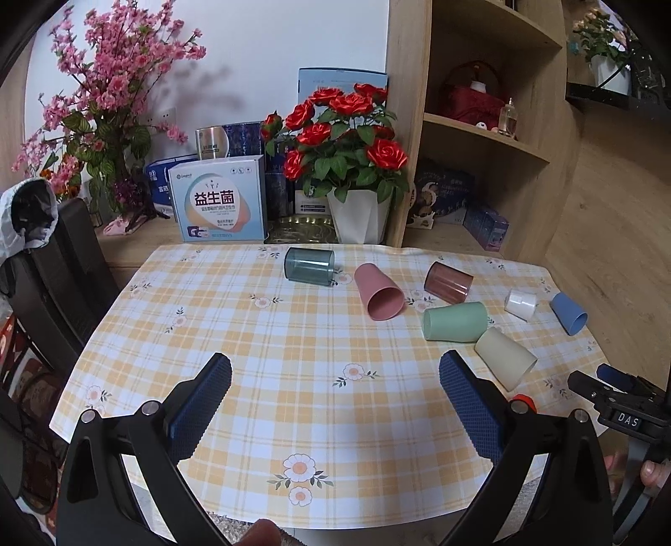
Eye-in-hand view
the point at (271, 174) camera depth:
72.7 cm
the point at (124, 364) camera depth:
32.2 cm
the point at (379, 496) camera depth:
22.0 cm
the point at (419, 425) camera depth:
29.9 cm
